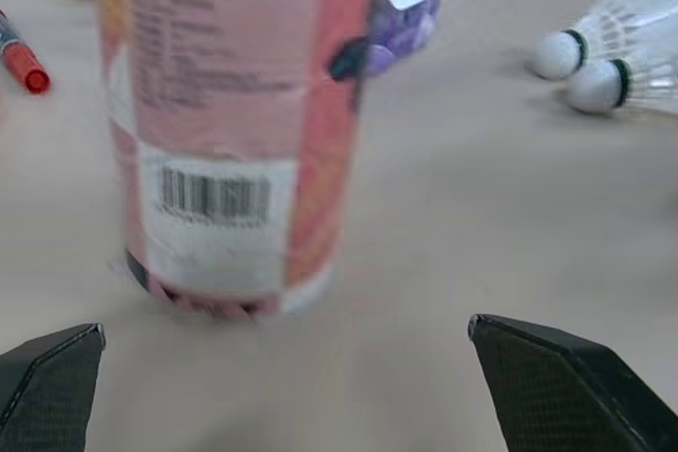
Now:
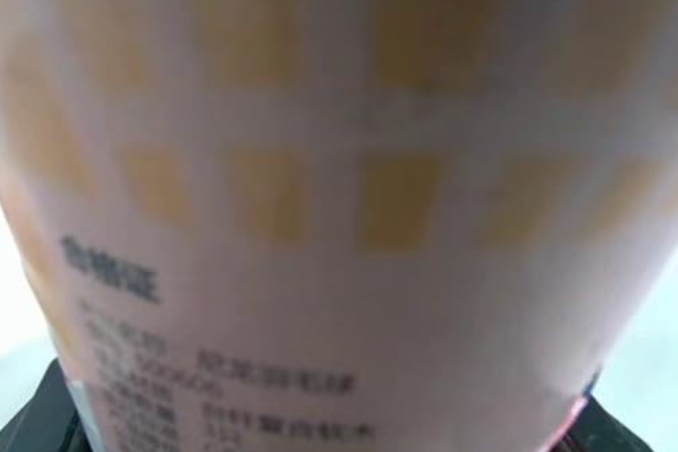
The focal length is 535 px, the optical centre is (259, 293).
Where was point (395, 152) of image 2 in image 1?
out of view
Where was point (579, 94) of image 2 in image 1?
out of view
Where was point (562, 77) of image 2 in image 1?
out of view
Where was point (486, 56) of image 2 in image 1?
out of view
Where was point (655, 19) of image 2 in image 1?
out of view
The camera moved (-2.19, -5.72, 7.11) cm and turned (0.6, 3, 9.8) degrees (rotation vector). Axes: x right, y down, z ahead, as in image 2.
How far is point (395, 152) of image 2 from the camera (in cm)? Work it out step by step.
Same point in image 1: out of view, so can't triangulate
Depth by eye ≈ 3.9 cm
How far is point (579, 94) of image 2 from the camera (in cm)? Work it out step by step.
Same point in image 1: out of view, so can't triangulate
Depth by eye ≈ 3.9 cm
